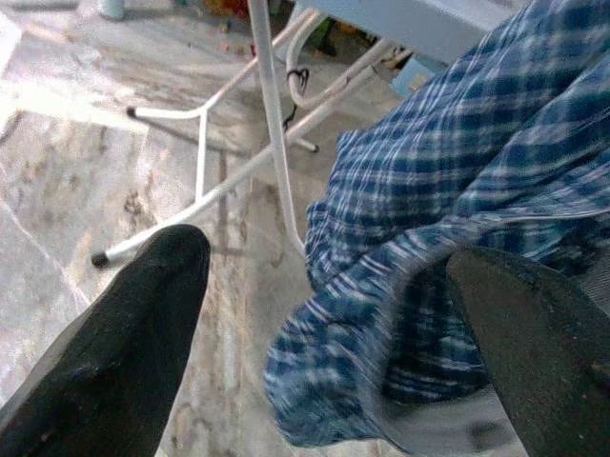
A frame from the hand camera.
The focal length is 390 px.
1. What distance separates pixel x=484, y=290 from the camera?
0.086 meters
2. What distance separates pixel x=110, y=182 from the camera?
0.909 meters
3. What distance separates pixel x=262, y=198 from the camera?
1.078 meters
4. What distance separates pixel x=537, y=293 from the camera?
0.069 meters
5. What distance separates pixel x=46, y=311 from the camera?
0.713 meters
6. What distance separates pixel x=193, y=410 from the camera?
0.726 meters
